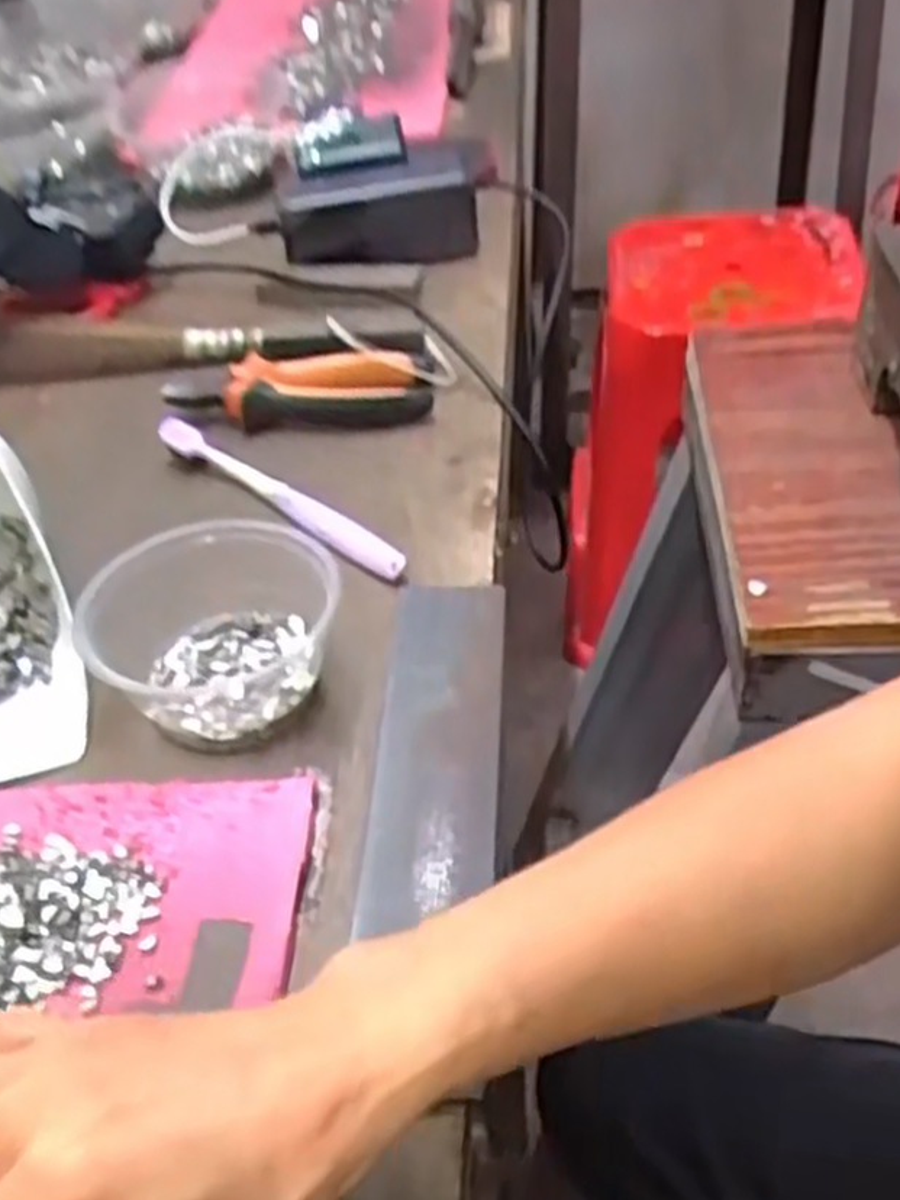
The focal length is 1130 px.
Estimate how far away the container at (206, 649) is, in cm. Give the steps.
Edges: (73, 618), (335, 618)
True span across the view ≈ 11.3 cm
Span in pixels = 335 - 73 = 262 px
Depth = focal length × true span / span in pixels = 1130 × 11.3 / 262 = 48.7 cm
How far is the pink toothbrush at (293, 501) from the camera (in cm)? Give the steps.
Edges: (159, 424), (405, 574)
True span across the view ≈ 14.8 cm
Span in pixels = √((405 - 159)² + (574 - 424)²) = 288 px
Depth = focal length × true span / span in pixels = 1130 × 14.8 / 288 = 58.1 cm
